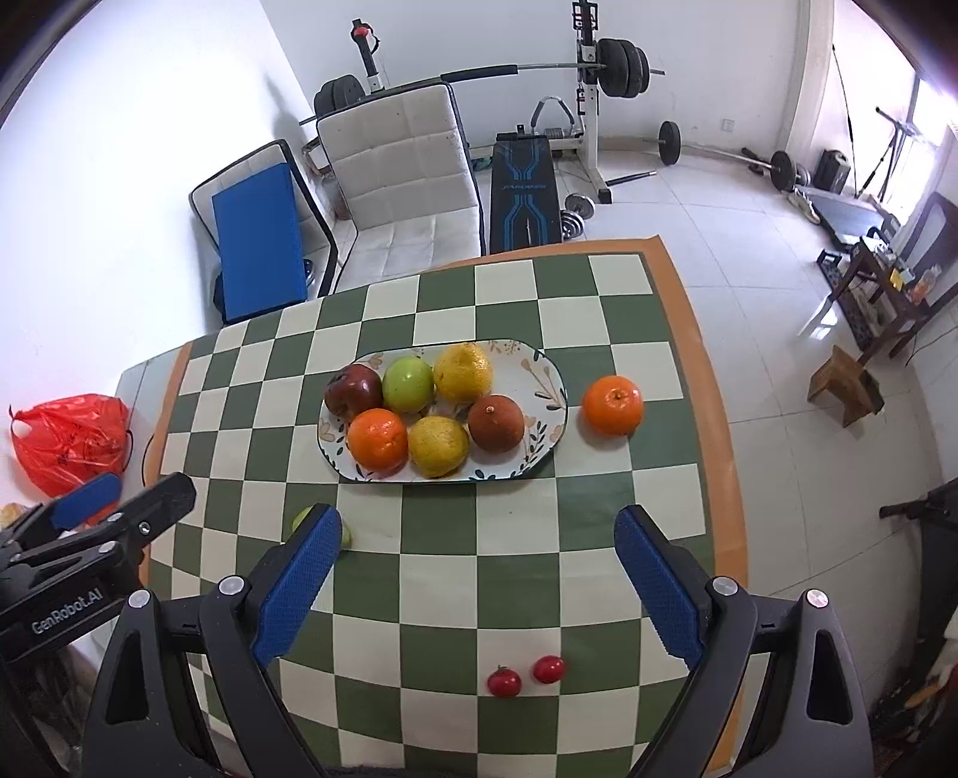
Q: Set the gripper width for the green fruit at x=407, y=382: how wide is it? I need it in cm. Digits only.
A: 5.1
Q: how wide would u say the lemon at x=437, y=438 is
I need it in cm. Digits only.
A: 5.5
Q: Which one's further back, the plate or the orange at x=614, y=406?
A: plate
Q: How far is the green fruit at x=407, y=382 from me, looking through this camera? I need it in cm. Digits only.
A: 36.5
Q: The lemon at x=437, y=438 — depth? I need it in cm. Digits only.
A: 32.8
